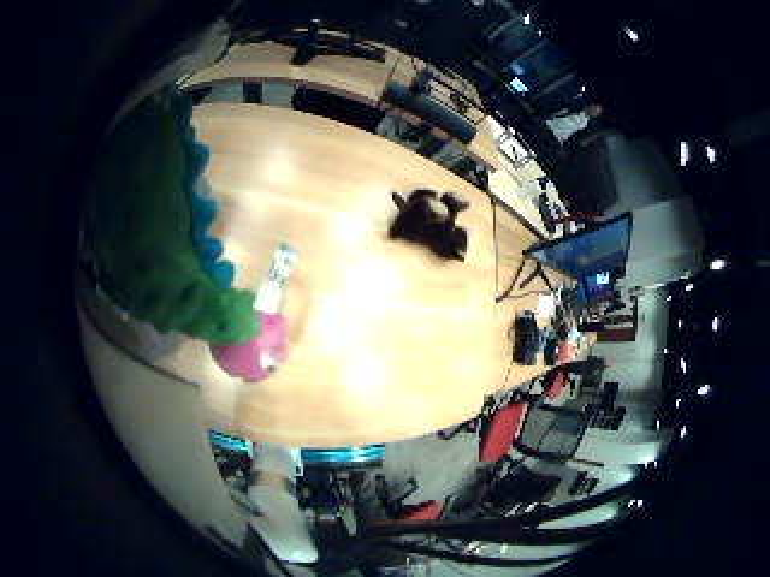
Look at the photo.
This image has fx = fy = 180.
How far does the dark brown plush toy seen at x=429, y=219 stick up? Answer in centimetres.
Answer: about 13.7 centimeters
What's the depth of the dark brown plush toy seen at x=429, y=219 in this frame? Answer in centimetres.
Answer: about 29.8 centimeters
